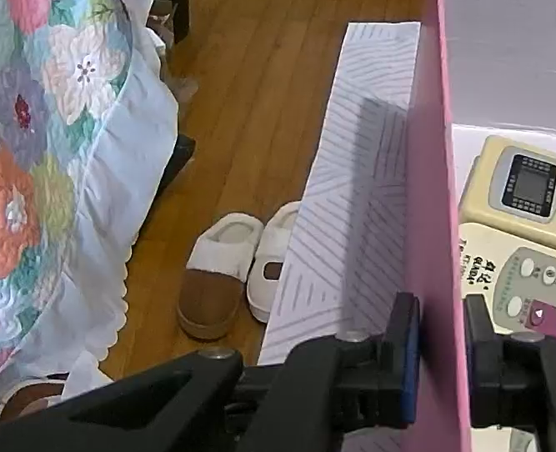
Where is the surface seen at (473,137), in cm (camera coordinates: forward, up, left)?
(30.0, 4.5, -9.8)

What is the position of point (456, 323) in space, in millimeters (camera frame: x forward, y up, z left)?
(107, -18, -31)

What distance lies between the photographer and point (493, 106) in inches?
11.49

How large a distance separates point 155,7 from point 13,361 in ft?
3.120

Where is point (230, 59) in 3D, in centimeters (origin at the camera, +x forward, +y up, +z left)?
(156.8, 42.2, 13.2)

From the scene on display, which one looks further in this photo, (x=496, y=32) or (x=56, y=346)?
(x=56, y=346)

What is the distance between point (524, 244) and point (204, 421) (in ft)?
0.620

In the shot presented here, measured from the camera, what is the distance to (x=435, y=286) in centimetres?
13.7

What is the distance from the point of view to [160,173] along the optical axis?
116.0cm

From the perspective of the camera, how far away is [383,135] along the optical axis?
30.1 cm

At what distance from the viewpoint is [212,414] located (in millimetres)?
83

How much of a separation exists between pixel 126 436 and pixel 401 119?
10.24 inches

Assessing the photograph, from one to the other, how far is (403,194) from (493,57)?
0.079 metres

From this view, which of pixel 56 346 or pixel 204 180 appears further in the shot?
pixel 204 180

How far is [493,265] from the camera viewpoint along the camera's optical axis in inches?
9.00

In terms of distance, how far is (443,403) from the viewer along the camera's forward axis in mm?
111

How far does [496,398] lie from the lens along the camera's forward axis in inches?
3.63

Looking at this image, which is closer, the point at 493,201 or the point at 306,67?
the point at 493,201

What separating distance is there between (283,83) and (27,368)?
917 millimetres

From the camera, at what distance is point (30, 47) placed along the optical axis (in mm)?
858

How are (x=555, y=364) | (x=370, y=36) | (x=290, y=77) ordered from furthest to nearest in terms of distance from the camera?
(x=290, y=77) > (x=370, y=36) > (x=555, y=364)

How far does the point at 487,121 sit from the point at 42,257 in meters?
0.715

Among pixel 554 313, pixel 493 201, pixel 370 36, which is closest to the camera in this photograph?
pixel 554 313
